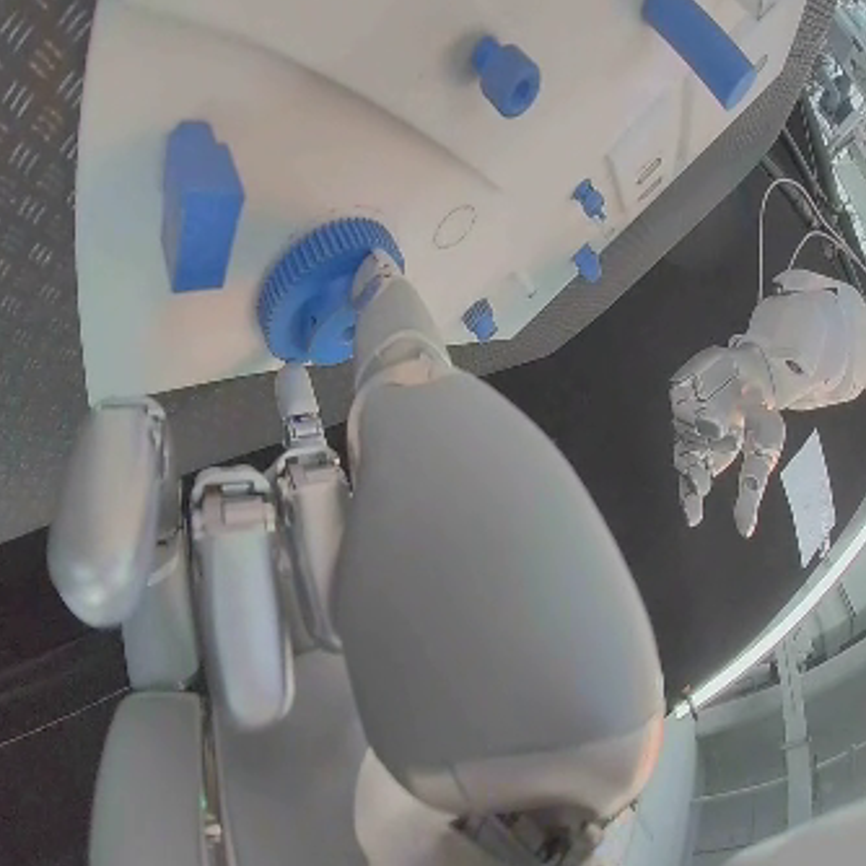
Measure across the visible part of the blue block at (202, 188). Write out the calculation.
Real size: about 3.0 cm
Edges: (202, 123), (202, 289)
Size in the image = 289 - 123 = 166 px
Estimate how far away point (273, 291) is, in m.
0.112
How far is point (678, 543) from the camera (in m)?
0.803
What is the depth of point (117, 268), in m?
0.074
